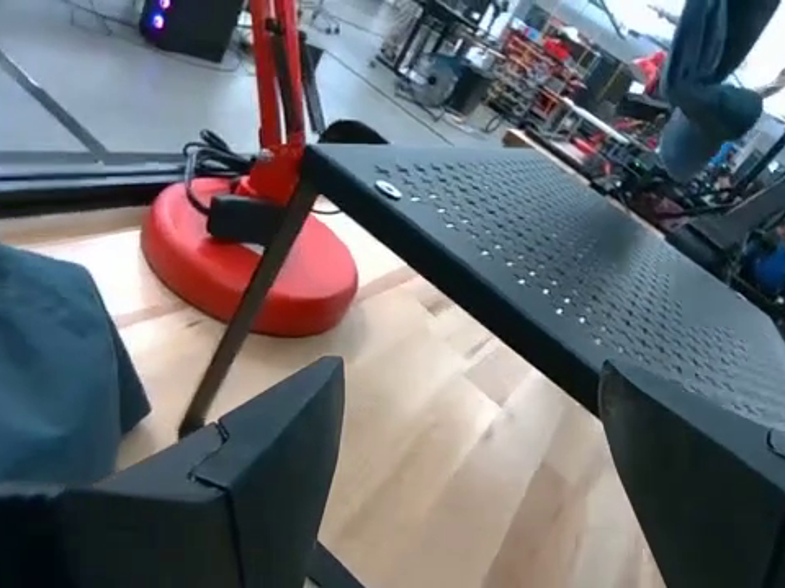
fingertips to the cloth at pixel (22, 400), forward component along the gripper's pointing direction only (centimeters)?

5.5

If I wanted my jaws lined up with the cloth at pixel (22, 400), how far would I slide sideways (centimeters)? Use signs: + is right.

-14.4

